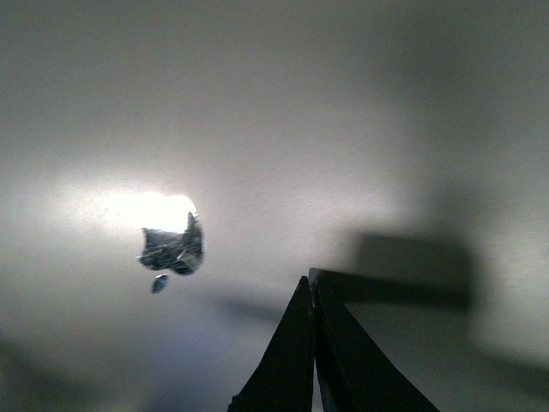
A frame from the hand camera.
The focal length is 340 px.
Q: Pixel (412, 68) or pixel (39, 224): which one is farther away from the camera?
A: I'd go with pixel (39, 224).
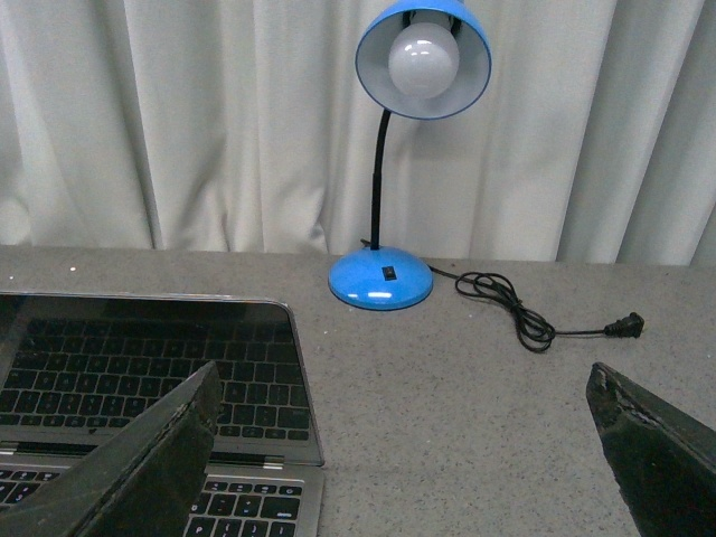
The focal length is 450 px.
Q: Pixel (342, 341) or pixel (302, 493): which one is farther away from the camera?
A: I'd go with pixel (342, 341).
